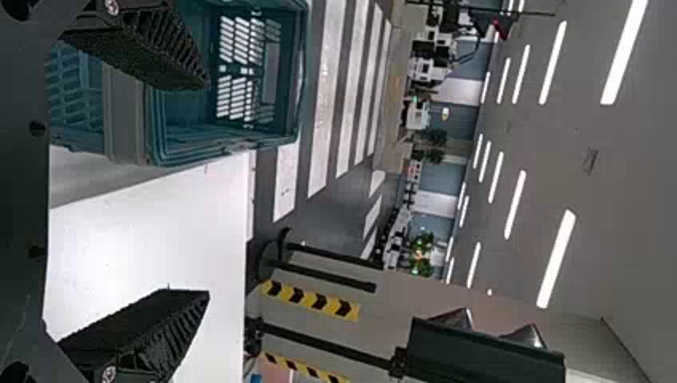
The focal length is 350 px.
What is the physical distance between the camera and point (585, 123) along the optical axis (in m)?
3.895

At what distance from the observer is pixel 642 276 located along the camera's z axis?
243.9cm

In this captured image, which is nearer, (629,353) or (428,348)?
(428,348)

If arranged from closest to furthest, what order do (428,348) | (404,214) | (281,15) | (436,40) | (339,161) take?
1. (281,15)
2. (428,348)
3. (339,161)
4. (436,40)
5. (404,214)

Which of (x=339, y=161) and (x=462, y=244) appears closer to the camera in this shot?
(x=339, y=161)

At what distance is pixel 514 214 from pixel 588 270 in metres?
2.973

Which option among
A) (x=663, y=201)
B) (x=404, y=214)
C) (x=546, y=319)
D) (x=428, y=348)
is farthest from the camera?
(x=404, y=214)

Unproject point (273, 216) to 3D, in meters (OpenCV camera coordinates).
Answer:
(-0.513, 0.209, 2.749)

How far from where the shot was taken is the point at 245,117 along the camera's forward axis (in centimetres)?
55.8

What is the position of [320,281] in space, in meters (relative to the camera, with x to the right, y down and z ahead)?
(-0.151, 0.752, 2.835)

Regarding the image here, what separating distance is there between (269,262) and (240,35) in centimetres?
233.3

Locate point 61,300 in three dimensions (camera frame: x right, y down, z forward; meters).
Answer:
(-0.313, 0.126, 0.388)

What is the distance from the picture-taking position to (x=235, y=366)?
0.835 metres

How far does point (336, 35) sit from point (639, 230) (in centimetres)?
299.9

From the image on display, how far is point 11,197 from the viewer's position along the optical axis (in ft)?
0.411

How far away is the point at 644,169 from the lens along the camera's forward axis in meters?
2.663

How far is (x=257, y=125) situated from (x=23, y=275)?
1.445 feet

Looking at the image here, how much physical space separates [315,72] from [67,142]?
289.4 centimetres

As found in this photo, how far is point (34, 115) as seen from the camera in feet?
0.418

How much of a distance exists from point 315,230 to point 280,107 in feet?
11.297

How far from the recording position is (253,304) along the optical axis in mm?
2665

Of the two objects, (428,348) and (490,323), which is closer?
(428,348)

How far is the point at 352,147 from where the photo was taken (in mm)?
4814
